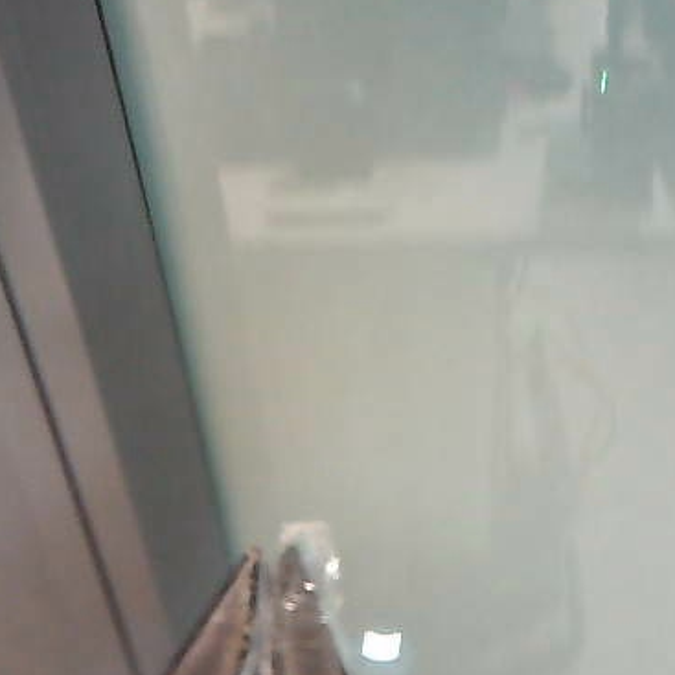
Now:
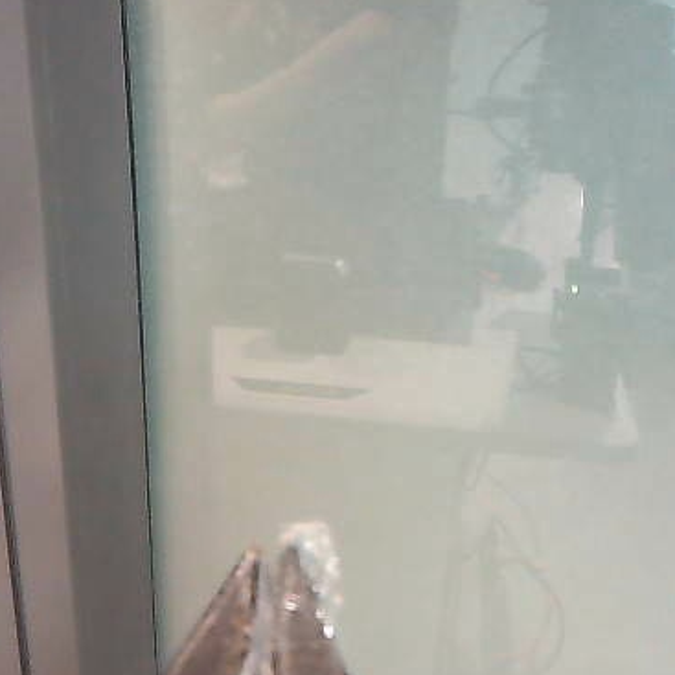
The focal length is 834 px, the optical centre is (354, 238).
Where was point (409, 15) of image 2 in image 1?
out of view
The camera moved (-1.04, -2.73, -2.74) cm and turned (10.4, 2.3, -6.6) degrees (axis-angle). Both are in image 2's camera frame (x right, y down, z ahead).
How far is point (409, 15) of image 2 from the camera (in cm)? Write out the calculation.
Same point in image 1: out of view, so can't triangulate
Depth by eye ≈ 31.7 cm
